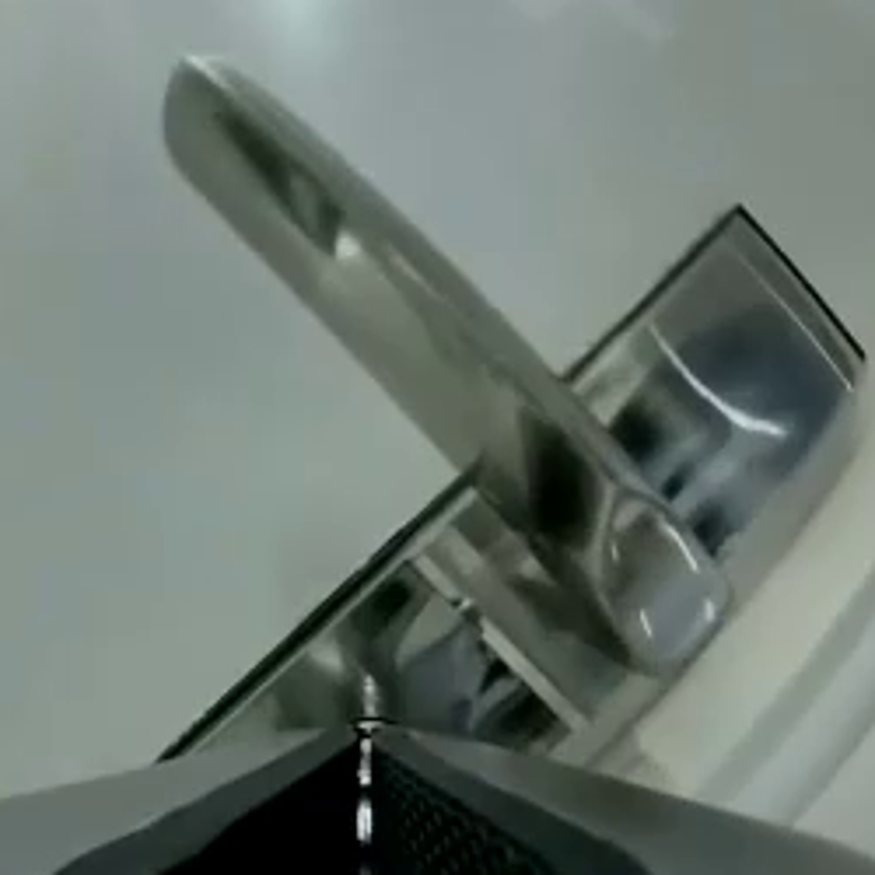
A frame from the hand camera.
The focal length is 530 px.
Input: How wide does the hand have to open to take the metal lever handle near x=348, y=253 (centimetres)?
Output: about 2.0 cm
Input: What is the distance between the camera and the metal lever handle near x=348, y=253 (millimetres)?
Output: about 75 mm
